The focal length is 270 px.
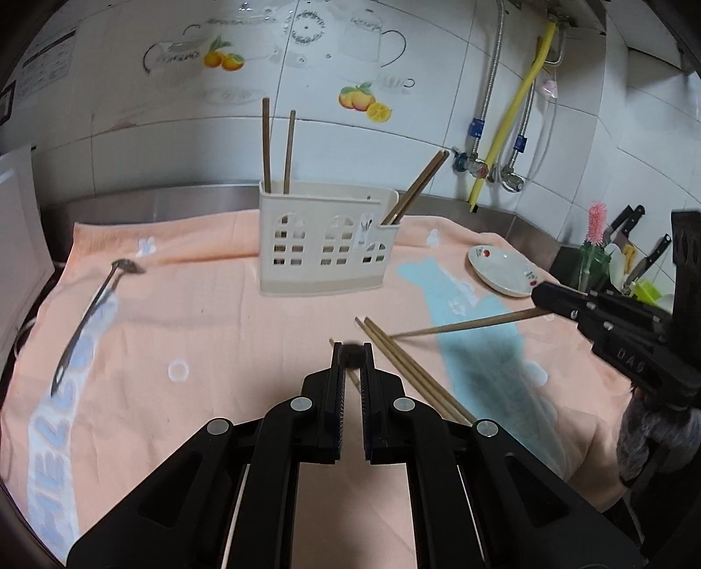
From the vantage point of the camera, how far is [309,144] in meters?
0.40

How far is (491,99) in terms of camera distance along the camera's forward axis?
42.3 centimetres

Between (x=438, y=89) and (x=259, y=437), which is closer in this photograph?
(x=259, y=437)

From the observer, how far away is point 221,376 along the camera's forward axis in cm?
23.8

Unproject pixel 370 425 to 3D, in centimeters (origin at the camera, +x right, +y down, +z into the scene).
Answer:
(0.5, 4.3, 7.3)

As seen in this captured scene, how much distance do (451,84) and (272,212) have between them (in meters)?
0.43

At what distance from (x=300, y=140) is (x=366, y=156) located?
124 millimetres

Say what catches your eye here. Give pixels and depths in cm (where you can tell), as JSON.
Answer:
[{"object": "small white plate", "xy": [504, 271], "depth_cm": 55.3}, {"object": "cream utensil holder", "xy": [324, 247], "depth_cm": 33.9}, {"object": "pink brush", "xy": [596, 227]}, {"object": "metal spoon", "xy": [69, 350]}]

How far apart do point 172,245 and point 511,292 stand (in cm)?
61.2

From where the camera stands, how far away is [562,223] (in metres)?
0.52

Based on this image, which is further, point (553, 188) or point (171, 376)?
point (553, 188)

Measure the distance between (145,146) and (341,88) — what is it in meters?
0.33

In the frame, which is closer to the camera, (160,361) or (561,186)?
(160,361)

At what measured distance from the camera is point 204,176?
0.37 m

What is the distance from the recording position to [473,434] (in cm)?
6.3

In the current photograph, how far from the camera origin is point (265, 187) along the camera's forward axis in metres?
0.28

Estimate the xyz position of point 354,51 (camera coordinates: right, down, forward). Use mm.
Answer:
(1, -373, 317)

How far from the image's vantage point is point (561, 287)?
6.14 inches
